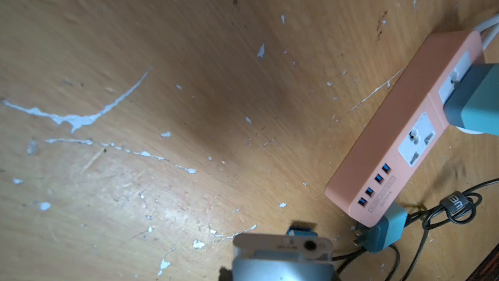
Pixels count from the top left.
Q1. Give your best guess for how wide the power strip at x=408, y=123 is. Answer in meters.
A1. The span of the power strip at x=408, y=123 from edge to edge is 0.056 m.

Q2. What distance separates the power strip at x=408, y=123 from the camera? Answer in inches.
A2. The z-distance from the camera to the power strip at x=408, y=123 is 6.0 in.

